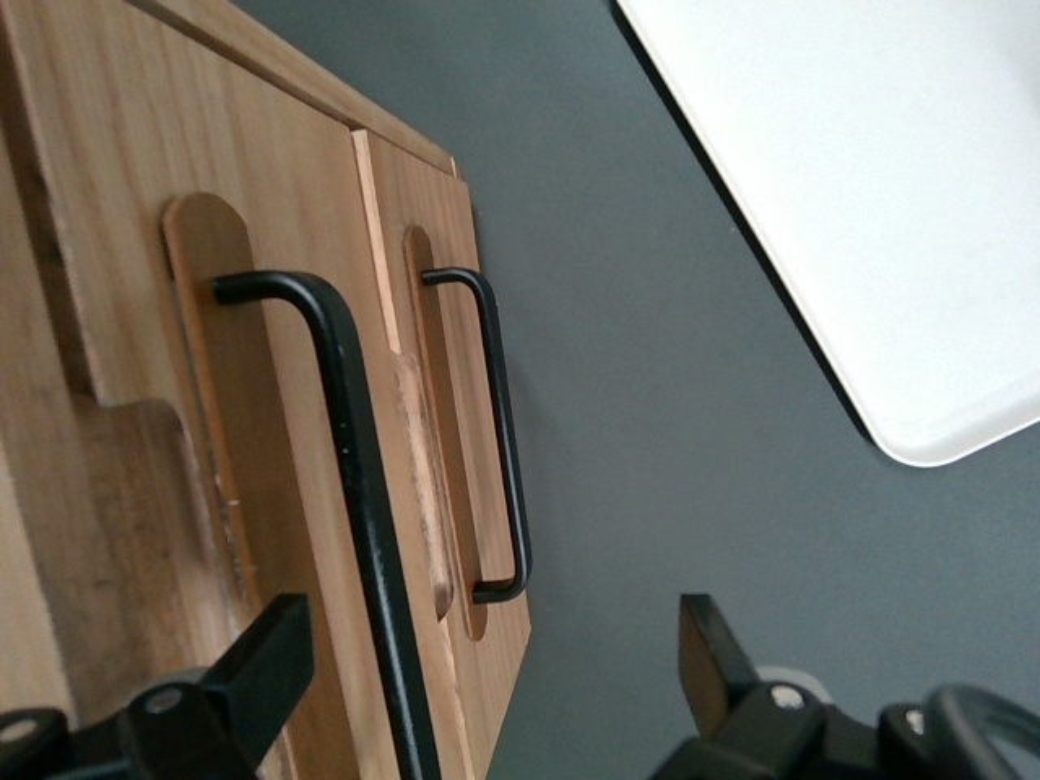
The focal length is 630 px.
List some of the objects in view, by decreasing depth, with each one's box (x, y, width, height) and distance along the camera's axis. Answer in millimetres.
1. white tray: [619, 0, 421, 466], 364 mm
2. wooden drawer cabinet: [0, 0, 530, 778], 134 mm

